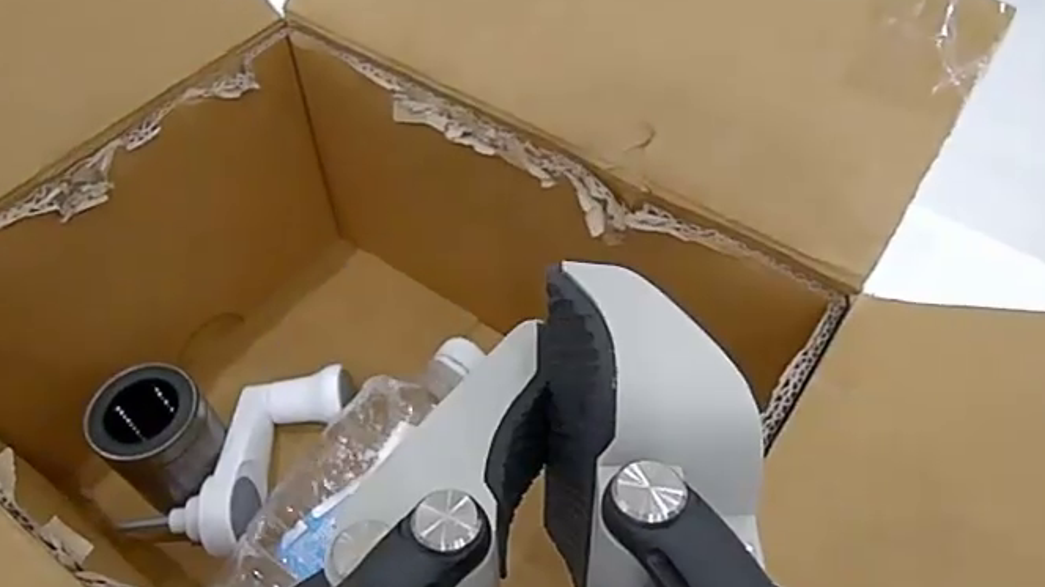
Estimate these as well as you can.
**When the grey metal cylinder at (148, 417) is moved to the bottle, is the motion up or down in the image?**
Down.

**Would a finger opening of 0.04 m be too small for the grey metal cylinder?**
Yes.

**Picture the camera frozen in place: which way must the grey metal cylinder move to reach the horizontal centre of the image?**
Right.

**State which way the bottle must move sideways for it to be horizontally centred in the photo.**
Right.

